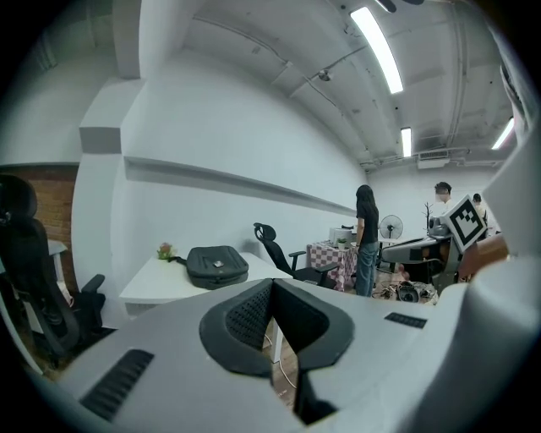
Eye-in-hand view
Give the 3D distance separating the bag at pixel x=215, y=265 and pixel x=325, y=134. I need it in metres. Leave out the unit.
2.866
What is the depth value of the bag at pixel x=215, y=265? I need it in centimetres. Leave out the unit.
66.6
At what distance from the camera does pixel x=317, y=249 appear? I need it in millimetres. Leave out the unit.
1839
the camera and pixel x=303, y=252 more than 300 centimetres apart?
Nope
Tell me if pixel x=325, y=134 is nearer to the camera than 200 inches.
Yep
